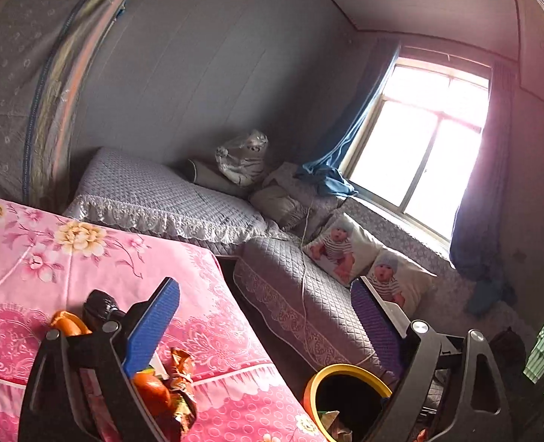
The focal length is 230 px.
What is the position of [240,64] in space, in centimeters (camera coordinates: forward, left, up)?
(168.0, 27.2, 137.3)

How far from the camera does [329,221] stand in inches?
65.35

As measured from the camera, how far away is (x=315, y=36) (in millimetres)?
1873

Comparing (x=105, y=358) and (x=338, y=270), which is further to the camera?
(x=338, y=270)

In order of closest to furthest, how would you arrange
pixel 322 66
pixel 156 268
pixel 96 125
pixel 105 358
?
pixel 105 358 → pixel 156 268 → pixel 96 125 → pixel 322 66

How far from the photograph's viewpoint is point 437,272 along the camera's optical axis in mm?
1154

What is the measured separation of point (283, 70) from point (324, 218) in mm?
1505

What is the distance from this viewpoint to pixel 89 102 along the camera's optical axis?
1122 mm

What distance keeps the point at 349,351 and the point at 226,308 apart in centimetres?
61.8

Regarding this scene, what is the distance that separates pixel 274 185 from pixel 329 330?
4.804ft

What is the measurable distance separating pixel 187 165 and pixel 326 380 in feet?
5.947

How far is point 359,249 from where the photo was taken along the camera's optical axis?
4.405 ft

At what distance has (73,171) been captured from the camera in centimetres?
124.8

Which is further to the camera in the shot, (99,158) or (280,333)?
(99,158)

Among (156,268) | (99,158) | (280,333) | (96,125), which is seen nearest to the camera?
(156,268)

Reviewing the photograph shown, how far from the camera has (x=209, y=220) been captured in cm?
119.9

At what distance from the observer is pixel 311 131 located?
240.7 centimetres

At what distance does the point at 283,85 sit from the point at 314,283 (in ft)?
6.251

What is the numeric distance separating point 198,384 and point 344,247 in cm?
123.9

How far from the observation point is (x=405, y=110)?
6.098 ft

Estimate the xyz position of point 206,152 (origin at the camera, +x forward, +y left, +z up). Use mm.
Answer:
(1958, 589, 616)

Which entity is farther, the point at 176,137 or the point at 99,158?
the point at 176,137

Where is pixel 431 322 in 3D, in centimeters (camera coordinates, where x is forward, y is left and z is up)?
(102.2, -94.3, -60.3)
